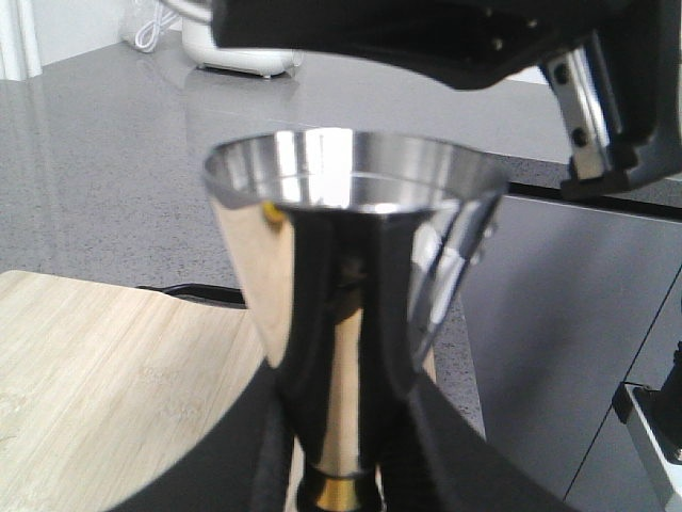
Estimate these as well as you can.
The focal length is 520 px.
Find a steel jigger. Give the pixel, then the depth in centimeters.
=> (341, 268), 6.7 cm
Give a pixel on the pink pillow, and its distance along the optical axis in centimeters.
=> I don't see a pink pillow.
